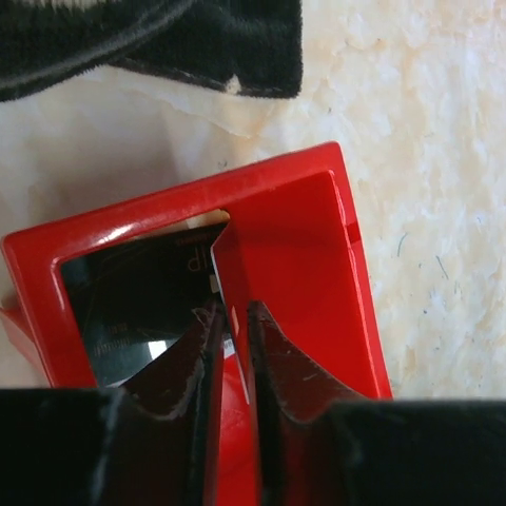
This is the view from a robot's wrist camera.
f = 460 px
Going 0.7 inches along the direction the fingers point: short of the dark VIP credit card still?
Yes.
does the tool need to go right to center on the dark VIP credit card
No.
